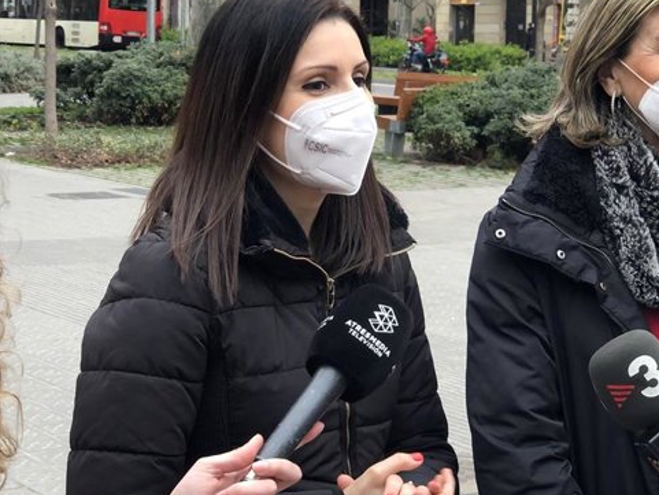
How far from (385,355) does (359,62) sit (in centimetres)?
86

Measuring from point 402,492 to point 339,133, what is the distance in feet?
2.49

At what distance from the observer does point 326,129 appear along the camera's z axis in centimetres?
268

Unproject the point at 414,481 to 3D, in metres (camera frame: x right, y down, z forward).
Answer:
(0.16, 0.44, 2.56)

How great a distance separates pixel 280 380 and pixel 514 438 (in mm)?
502

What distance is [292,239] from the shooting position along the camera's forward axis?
8.60ft

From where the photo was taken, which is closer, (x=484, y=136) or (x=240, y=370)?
(x=240, y=370)

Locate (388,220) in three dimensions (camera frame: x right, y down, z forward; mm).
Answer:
(127, -59, 2917)

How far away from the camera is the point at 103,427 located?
7.82ft

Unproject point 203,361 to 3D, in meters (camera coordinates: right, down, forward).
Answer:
(-0.23, 0.20, 2.44)

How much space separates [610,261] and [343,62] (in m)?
0.66

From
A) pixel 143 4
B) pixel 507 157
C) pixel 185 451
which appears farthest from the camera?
pixel 143 4

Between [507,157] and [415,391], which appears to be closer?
[415,391]

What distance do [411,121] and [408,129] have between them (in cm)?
18

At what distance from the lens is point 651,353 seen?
2.06m

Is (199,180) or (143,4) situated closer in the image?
(199,180)

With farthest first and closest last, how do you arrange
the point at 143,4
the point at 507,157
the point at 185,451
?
the point at 143,4, the point at 507,157, the point at 185,451

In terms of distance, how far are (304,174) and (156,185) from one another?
302 mm

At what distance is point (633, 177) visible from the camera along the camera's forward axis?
112 inches

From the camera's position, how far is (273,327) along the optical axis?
8.21 feet

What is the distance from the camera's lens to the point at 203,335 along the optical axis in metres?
2.44

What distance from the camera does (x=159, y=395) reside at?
2.38 metres

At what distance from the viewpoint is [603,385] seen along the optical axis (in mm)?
2080
